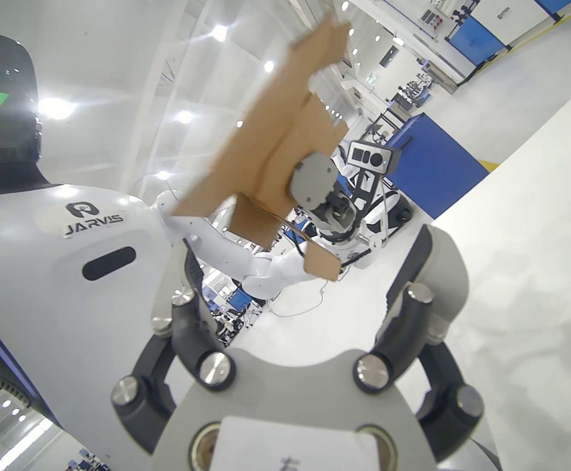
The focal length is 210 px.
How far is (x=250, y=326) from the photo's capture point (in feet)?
14.462

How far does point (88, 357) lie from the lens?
220mm

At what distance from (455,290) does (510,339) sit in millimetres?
312

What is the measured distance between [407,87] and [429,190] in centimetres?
567.8

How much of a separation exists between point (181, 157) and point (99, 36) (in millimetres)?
2503

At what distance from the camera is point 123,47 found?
3.099 meters

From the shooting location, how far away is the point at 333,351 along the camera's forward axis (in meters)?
1.818

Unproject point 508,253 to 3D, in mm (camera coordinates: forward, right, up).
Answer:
(353, 365, -41)

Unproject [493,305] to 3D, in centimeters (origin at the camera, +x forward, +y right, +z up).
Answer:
(31.4, 30.1, -11.6)

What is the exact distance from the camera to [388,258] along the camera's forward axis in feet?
7.143

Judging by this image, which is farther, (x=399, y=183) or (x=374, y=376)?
(x=399, y=183)

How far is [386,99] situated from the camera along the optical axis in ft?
18.989

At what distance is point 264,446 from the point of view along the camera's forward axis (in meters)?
0.044

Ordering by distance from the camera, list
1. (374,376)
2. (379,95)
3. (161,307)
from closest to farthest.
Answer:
1. (374,376)
2. (161,307)
3. (379,95)

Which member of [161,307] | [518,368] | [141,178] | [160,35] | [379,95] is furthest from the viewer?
[379,95]

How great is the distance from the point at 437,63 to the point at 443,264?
6.798 meters

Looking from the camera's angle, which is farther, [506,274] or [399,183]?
[399,183]

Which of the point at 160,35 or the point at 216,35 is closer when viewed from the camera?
the point at 160,35

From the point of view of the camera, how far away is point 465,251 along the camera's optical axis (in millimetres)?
442

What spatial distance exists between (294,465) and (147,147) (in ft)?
18.255

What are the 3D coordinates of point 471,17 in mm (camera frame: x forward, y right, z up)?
(3707, 3412, 4116)

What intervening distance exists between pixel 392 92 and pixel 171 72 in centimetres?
538.4

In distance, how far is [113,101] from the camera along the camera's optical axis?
3.421 metres
